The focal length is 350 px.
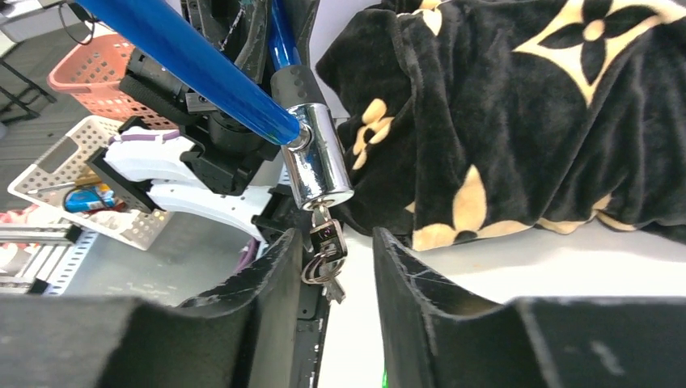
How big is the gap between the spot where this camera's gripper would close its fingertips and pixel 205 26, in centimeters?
15.6

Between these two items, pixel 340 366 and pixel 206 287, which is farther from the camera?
pixel 206 287

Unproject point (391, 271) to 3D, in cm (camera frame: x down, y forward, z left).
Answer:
(2.1, 9.6, -1.4)

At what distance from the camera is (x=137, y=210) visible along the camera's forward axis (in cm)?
57.1

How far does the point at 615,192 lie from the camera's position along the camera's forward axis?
16.07 inches

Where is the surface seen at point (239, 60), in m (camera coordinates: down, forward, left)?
(-0.066, 0.170, 0.049)

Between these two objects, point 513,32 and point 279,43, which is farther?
point 513,32

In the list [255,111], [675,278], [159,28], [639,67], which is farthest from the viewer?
[675,278]

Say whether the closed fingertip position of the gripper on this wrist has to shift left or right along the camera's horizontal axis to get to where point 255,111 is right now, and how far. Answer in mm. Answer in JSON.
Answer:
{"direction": "left", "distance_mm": 24}

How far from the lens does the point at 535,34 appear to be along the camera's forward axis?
39.7 centimetres

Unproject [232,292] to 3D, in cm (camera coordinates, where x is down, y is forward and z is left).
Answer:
(2.3, 8.1, 2.5)

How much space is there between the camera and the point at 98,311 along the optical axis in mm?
34

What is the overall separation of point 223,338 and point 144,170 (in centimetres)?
46.2

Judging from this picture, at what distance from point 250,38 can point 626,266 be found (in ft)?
1.78

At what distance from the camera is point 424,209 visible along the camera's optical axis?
1.448 feet

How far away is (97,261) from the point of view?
2.038 ft

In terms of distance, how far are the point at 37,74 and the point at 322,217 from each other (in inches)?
146.10

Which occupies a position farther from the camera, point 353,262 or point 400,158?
point 353,262

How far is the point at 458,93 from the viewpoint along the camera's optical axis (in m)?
0.41

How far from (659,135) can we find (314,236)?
1.372 ft

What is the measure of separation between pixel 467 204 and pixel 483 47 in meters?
0.18

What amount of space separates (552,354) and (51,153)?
87.7 centimetres

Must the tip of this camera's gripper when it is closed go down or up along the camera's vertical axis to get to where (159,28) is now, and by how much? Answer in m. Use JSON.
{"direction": "up", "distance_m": 0.053}

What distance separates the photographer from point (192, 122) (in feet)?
1.02

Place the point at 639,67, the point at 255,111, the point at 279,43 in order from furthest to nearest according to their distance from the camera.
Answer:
the point at 639,67 > the point at 279,43 > the point at 255,111

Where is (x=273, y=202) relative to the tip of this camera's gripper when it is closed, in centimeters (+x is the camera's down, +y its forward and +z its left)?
(-0.7, 30.2, 8.5)

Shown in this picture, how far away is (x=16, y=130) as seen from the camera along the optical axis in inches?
94.88
